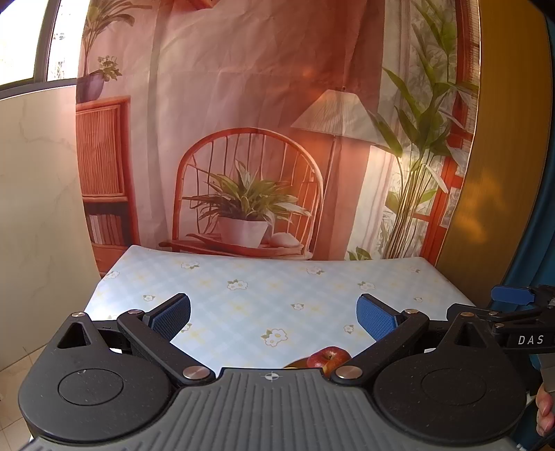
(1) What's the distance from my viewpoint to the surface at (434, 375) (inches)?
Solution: 2.0 inches.
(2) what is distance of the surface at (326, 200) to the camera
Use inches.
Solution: 28.0 inches.
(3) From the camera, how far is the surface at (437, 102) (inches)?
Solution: 23.0 inches.
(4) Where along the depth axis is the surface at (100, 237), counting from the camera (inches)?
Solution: 27.8 inches.
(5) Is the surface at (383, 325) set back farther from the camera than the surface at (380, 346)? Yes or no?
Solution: Yes.
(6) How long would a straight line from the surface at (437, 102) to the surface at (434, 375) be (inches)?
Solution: 32.4 inches.
